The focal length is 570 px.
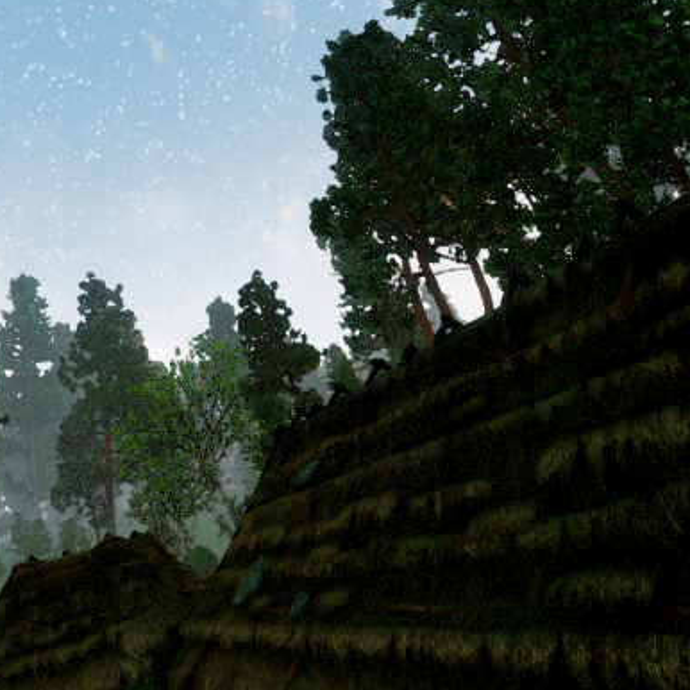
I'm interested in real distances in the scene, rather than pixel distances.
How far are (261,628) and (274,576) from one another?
1.18 meters

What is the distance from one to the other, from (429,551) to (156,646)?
29.9 feet

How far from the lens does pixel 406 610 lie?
7.16m

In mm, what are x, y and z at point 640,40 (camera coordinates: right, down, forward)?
(14763, -15588, 29787)

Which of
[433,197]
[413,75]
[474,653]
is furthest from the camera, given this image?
[413,75]

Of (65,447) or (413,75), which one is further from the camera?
(65,447)

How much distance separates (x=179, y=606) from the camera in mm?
14479

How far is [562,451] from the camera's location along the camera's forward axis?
6459 mm

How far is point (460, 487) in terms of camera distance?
24.9ft

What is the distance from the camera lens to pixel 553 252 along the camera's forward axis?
33.6 meters

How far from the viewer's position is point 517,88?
4410 centimetres

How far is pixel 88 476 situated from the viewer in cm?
7324

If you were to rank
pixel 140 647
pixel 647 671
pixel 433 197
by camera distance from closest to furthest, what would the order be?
1. pixel 647 671
2. pixel 140 647
3. pixel 433 197

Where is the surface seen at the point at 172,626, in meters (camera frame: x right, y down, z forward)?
(-4.13, 6.50, 13.79)

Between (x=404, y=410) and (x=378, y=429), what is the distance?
0.82 metres

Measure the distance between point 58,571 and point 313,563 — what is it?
952cm

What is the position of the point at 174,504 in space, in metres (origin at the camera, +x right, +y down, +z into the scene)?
(-19.56, 17.71, 64.77)

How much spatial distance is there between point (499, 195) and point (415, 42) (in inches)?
856

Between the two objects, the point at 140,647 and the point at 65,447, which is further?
the point at 65,447

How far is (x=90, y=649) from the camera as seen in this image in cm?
1364

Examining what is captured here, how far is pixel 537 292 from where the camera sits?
8.76 metres

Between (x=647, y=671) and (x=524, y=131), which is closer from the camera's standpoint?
(x=647, y=671)

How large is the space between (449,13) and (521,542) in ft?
177
